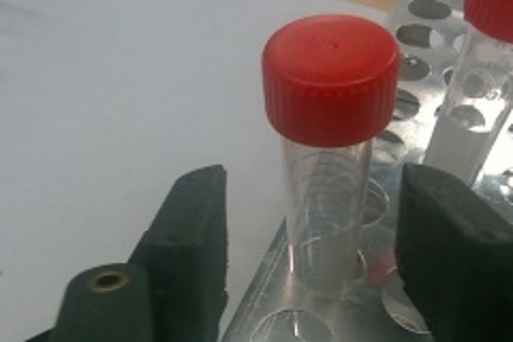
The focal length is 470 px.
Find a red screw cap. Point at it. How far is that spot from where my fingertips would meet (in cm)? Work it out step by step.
Where the fingertips would meet: pixel (316, 234), depth: about 11.2 cm
Red screw cap: pixel (332, 52), depth: about 6.7 cm
Ahead = object depth - fingertip depth = 6.7 - 11.2 = -4.5 cm
Right of the fingertips: about -0.1 cm
Down from the fingertips: about -2.9 cm
Total distance = sqrt(ahead^2 + right^2 + down^2) = sqrt((-4.5)^2 + (-0.1)^2 + (-2.9)^2) = 5.4 cm
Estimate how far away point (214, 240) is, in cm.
8.6
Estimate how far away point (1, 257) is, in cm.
19.7
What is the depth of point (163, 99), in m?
0.267
